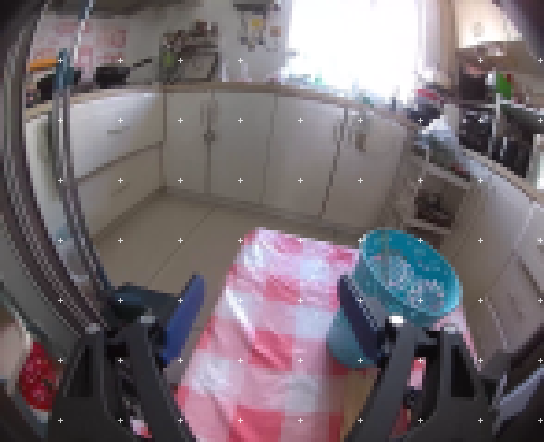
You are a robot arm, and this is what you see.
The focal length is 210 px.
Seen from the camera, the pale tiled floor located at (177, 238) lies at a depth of 102.6 centimeters.
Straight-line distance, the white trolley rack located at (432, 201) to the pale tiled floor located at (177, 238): 137.8 centimeters.
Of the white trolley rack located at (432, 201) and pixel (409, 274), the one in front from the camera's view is pixel (409, 274).
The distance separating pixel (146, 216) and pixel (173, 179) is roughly 33.2 centimeters.
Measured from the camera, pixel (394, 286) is 23.9 centimeters away.
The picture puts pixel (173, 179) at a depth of 132.4 centimeters.
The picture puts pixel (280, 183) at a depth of 118.6 centimeters.
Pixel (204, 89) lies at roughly 97.2 centimeters from the camera.
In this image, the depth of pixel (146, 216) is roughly 113.8 centimeters.
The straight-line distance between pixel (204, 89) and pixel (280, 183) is 71.7 centimeters.
